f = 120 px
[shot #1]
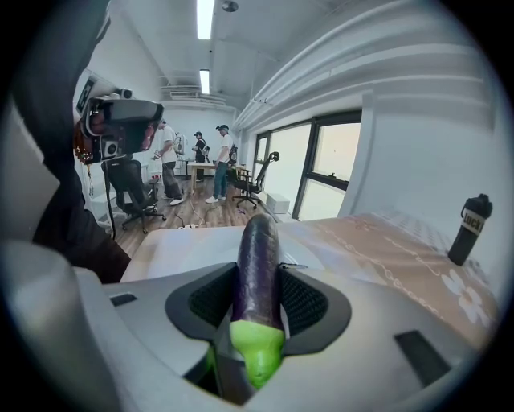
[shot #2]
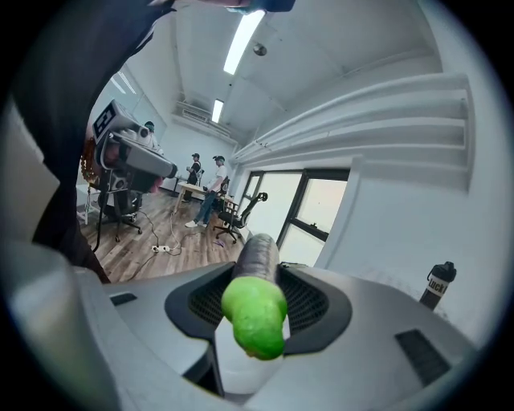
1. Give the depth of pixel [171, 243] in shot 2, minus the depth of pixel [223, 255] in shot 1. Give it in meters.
1.39m
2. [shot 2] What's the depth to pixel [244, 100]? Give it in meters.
2.54m
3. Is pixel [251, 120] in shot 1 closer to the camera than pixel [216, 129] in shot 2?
Yes
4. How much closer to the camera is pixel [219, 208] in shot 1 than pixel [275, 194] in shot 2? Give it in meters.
0.37m
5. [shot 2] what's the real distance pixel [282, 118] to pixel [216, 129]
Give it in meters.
2.77m
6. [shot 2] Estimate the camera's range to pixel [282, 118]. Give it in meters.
2.36m
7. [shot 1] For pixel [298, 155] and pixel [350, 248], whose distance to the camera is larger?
Pixel [298, 155]
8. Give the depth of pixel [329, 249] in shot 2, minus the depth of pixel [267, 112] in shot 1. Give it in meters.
-1.28m
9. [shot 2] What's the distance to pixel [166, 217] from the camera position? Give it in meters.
2.20m
